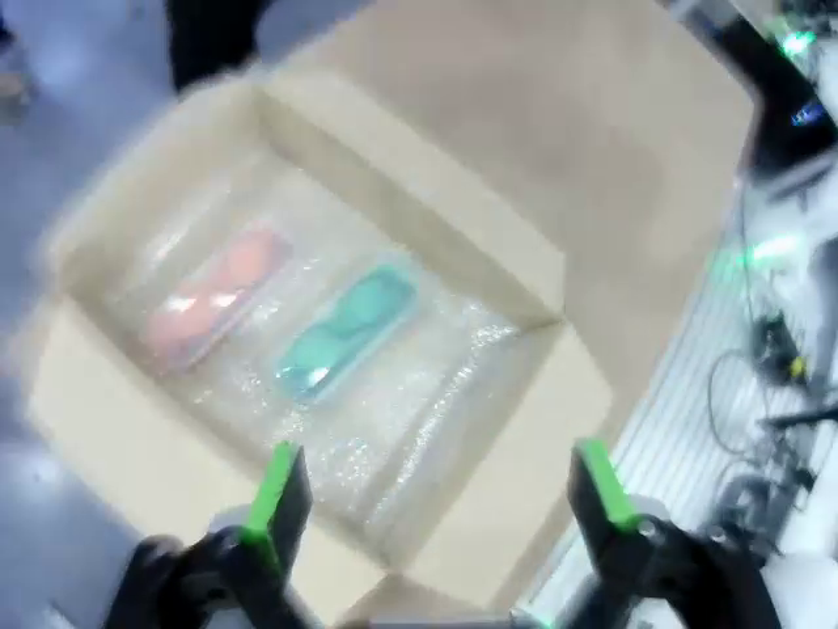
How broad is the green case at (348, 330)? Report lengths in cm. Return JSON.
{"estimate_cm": 4.7}
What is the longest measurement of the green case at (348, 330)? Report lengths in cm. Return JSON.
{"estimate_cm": 15.7}
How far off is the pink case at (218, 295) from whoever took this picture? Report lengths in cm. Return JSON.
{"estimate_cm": 42.7}
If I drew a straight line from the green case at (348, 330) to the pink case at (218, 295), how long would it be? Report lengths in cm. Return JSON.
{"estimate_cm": 13.2}
